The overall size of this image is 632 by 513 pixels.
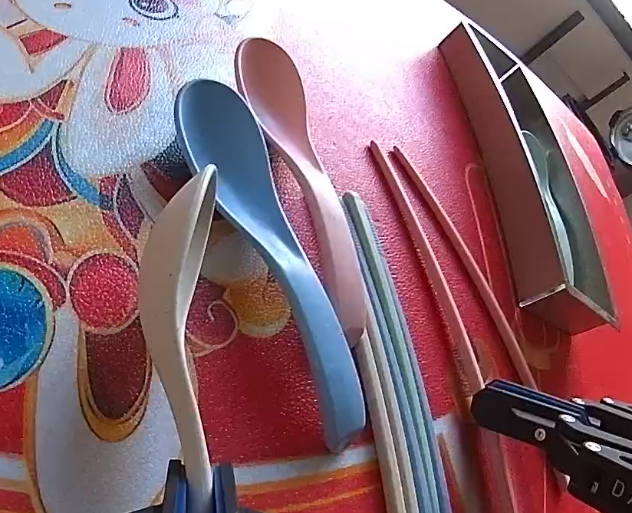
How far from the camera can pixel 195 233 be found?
0.120 meters

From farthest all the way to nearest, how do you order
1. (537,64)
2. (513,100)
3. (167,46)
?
(537,64), (513,100), (167,46)

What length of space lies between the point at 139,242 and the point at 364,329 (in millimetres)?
88

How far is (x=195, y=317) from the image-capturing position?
0.496ft

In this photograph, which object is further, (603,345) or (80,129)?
(603,345)

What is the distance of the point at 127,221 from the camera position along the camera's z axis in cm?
15.3

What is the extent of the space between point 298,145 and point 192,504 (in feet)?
0.491

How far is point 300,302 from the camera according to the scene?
0.503 ft

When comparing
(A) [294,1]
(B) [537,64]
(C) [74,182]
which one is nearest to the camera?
(C) [74,182]

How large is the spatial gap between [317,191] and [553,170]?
0.282m

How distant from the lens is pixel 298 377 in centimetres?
16.4

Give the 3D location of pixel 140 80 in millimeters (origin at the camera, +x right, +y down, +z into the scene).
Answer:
(-71, -80, 187)

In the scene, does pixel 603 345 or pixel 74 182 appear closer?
pixel 74 182

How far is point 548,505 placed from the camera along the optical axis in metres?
0.226

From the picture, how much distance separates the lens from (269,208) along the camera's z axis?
17.0 centimetres

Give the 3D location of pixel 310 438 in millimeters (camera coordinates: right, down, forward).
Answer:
(-1, 62, 155)

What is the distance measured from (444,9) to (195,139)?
481 millimetres

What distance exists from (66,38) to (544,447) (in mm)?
266

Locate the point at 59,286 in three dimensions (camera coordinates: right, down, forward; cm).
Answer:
(-7.8, 0.7, 12.9)

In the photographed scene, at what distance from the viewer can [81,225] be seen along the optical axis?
0.142 m

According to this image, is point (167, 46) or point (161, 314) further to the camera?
point (167, 46)

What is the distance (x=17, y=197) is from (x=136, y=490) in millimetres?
103

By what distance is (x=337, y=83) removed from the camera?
270 mm
